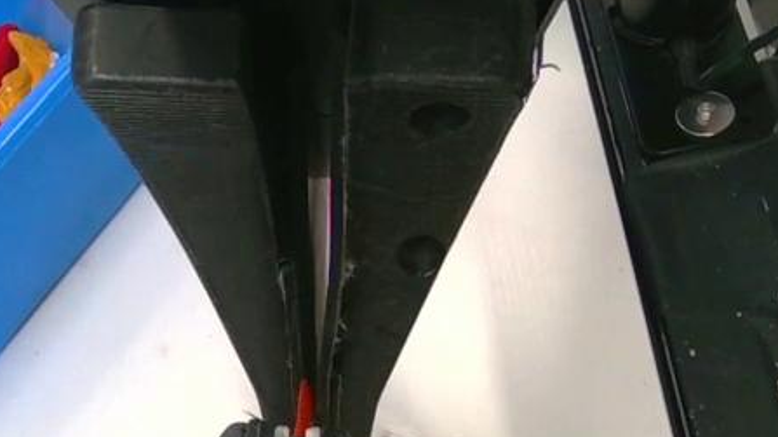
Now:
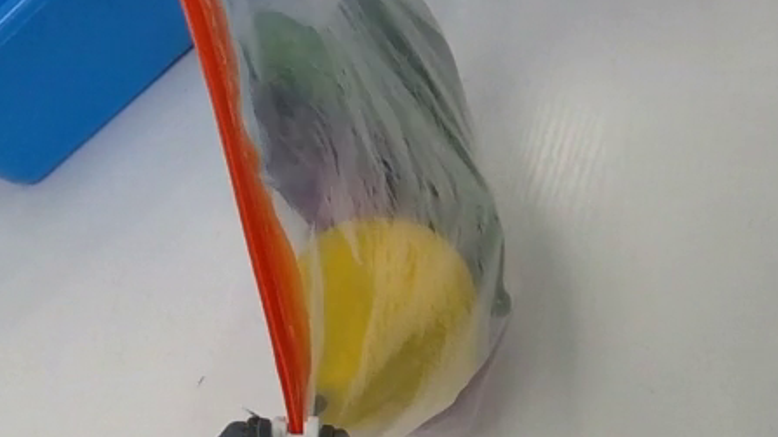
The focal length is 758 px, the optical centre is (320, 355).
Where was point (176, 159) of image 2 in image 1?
[40, 427]
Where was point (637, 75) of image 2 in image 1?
[463, 260]
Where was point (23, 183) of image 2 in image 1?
out of view
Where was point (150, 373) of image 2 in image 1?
out of view
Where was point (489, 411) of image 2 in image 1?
out of view
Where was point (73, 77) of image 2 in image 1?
out of view
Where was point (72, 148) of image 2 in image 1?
out of view
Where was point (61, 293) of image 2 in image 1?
out of view
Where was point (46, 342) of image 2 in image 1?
out of view
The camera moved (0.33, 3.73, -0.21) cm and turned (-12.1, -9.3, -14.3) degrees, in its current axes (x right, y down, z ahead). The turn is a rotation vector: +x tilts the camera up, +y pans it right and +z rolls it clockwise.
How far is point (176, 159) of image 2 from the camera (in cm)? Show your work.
In image 1: (40, 427)
Lens distortion: small
Corrected for the turn = (40, 427) rotated by (12.1, 9.3, 14.3) degrees = (181, 214)
Parallax in y = 214 - 159 = 55 px
Pixels from centre = 214 - 355 = -141 px
Depth = (focal length * move down - pixels from centre * move ahead) / parallax = (758 * 3.73 - (-141) * (-0.21)) / 55 = (2827.34 - 29.61) / 55 = 2797.73 / 55 = 50.9 cm
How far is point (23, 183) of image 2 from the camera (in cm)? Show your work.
In image 1: out of view, so can't triangulate
Estimated depth: about 55.2 cm
